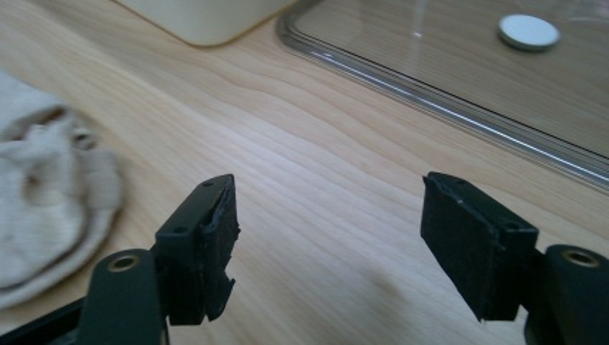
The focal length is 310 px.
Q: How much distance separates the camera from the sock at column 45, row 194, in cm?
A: Roughly 14.8 centimeters from the viewpoint.
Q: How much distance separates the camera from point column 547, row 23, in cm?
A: Roughly 20.6 centimeters from the viewpoint.
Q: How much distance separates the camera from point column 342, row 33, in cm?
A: Roughly 21.8 centimeters from the viewpoint.
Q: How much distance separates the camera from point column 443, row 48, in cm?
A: Roughly 20.5 centimeters from the viewpoint.
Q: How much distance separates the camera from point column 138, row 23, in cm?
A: Roughly 23.5 centimeters from the viewpoint.
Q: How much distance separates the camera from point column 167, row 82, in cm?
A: Roughly 19.4 centimeters from the viewpoint.
